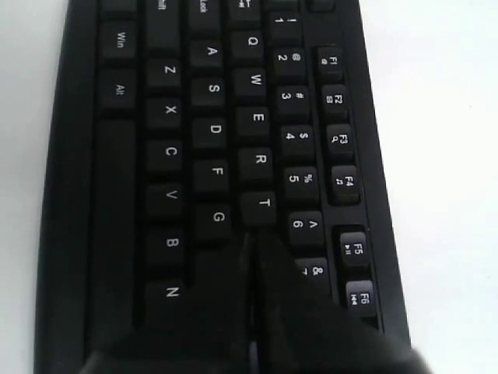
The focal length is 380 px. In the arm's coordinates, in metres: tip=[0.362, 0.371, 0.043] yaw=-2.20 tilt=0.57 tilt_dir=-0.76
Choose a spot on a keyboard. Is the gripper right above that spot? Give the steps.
Keyboard: at (213, 120)
Going straight down, the gripper lands at: (243, 273)
Gap right in the picture ~ -0.014 m
Gap up in the picture ~ 0.064 m
Picture right, in the arm's axes = (cos(yaw), sin(yaw)) = (cos(-2.20), sin(-2.20)) = (-0.589, -0.808)
Picture up, in the arm's axes = (-sin(yaw), cos(yaw)) = (0.808, -0.589)
Move = gap right * picture right + gap up * picture up = -0.014 * (-0.589, -0.808) + 0.064 * (0.808, -0.589) = (0.060, -0.026) m
Target = tip + move = (0.362, 0.371) + (0.060, -0.026) = (0.422, 0.345) m
Distance to move = sqrt(0.060**2 + (-0.026)**2) = 0.065 m
Lined up (within 0.02 m)? 0.065 >= 0.02, so no
